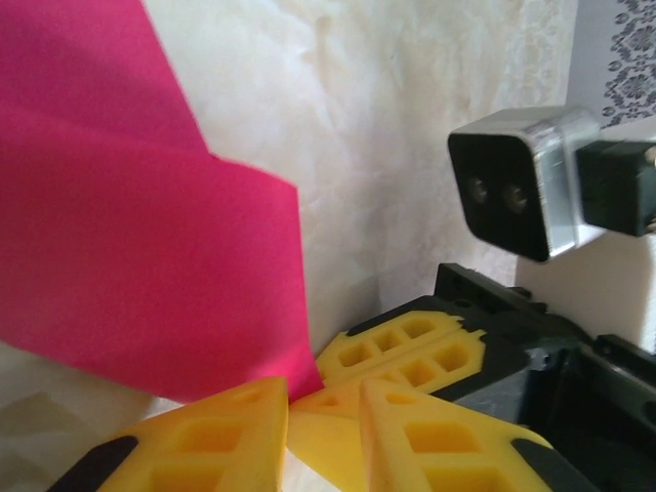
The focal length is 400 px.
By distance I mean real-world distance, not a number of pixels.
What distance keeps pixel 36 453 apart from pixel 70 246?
0.04m

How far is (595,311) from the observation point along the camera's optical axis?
12.1cm

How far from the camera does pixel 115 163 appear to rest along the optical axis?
0.244ft

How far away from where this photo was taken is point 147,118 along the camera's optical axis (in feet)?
0.26

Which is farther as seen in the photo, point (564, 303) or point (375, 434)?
point (564, 303)

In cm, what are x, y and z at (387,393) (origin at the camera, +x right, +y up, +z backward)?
(1.3, -2.9, -8.1)

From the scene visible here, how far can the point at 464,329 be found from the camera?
0.392 ft

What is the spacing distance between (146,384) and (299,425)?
0.04m

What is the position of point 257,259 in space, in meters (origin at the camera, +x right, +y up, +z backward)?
(-0.016, -0.003, -0.101)

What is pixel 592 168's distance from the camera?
97 millimetres

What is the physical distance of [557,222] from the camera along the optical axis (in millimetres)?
106

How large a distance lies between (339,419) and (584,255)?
0.09 m

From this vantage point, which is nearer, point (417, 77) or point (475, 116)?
point (417, 77)

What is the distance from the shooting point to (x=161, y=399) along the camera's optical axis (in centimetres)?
9.4

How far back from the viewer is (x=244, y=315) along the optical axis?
10.1 cm

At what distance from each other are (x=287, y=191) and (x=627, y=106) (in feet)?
2.02

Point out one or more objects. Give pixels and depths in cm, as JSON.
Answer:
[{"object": "sheet", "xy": [132, 236], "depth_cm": 7.8}]

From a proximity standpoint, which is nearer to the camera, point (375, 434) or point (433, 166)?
point (375, 434)
